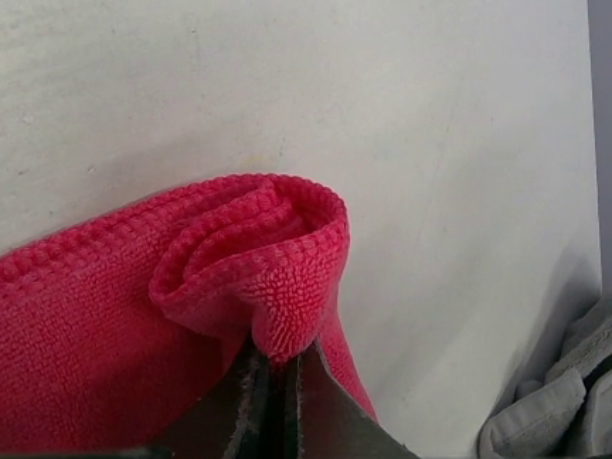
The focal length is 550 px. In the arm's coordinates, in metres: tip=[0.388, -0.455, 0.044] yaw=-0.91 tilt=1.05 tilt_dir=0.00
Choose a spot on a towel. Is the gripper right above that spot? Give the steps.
Towel: pixel (602, 401)
Where the gripper would land: (217, 318)
Gap right in the image ≈ 0.279 m
Gap up in the image ≈ -0.095 m
Image right, in the arm's axes = (cos(yaw), sin(yaw)) = (cos(-0.91), sin(-0.91)) = (0.614, -0.790)
Image up, in the arm's axes = (-sin(yaw), cos(yaw)) = (0.790, 0.614)
Move = gap right × image right + gap up × image up = 0.279 × (0.614, -0.790) + (-0.095) × (0.790, 0.614) = (0.096, -0.279) m
Target = tip + move = (0.388, -0.455) + (0.096, -0.279) = (0.484, -0.734) m
Distance to move = √(0.096² + (-0.279)²) = 0.295 m
Lined up (within 0.02 m)? 0.295 ≥ 0.02, so no
